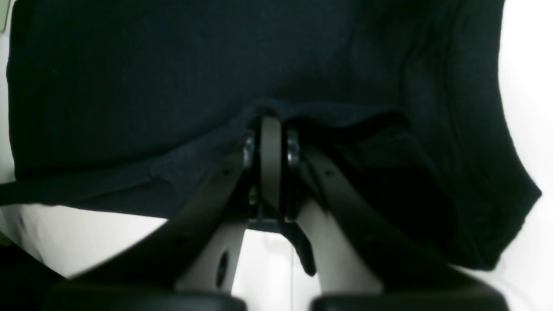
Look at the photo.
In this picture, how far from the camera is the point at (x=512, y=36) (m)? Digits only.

0.142

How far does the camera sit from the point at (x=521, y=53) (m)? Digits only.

0.142

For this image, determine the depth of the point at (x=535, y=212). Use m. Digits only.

0.143

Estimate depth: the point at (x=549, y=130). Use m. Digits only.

0.141

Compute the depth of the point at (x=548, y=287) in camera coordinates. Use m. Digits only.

0.146

